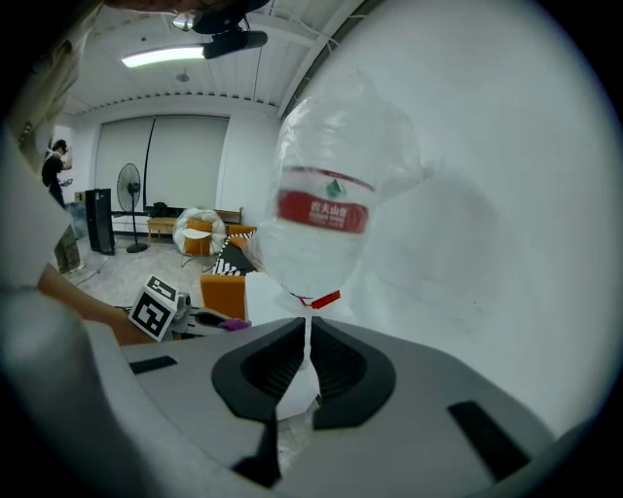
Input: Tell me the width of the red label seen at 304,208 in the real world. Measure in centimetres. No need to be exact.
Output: It's about 5 centimetres across.
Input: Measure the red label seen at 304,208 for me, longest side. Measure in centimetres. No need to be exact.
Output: 19 centimetres, roughly.
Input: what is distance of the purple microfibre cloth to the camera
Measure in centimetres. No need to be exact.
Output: Close to 23 centimetres.
